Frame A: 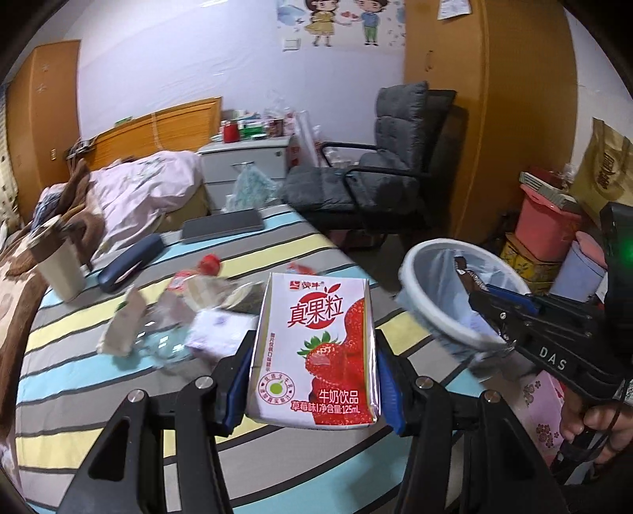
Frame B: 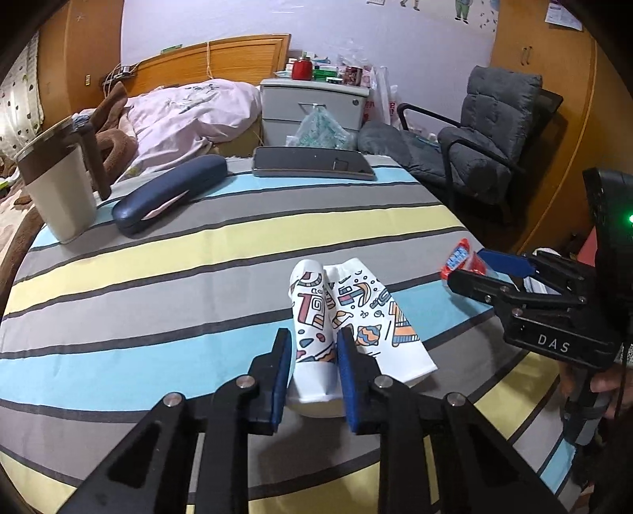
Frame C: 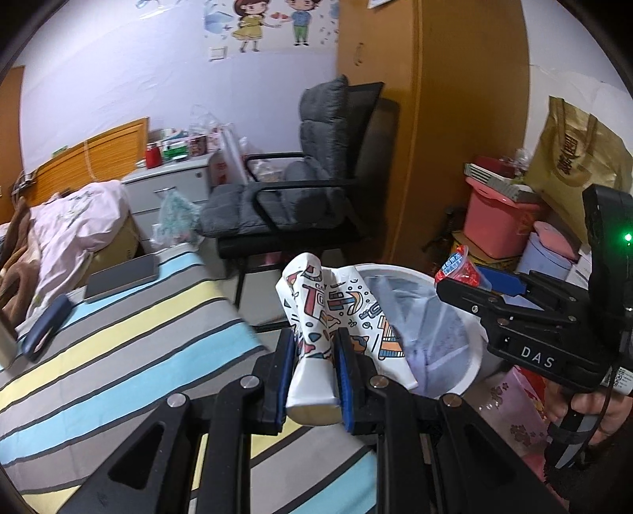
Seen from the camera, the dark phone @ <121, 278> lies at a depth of 33 cm.
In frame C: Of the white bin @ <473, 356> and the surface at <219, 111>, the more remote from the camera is the surface at <219, 111>.
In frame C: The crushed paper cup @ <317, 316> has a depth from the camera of 10 cm.
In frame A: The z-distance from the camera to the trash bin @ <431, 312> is 27 cm.
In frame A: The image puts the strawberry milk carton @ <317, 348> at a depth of 9 cm.
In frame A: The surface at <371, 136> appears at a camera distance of 123 cm.
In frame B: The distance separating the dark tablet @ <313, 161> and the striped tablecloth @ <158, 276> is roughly 23 cm.
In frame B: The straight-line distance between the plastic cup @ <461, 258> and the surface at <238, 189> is 23 cm.
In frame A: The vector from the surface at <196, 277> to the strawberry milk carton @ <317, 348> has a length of 17 cm.
